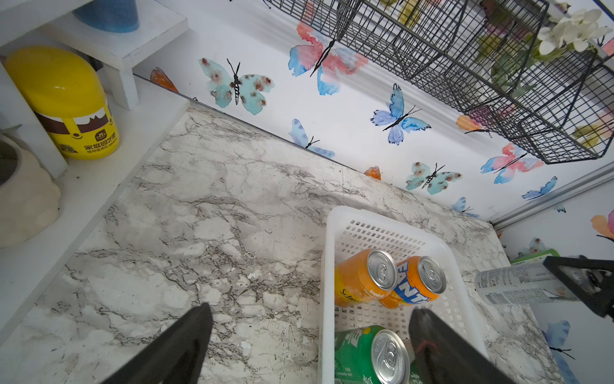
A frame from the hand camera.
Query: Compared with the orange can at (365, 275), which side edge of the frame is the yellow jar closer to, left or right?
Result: left
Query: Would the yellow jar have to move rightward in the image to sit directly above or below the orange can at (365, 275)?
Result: yes
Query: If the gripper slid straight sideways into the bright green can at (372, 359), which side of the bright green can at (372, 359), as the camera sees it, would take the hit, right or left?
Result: left
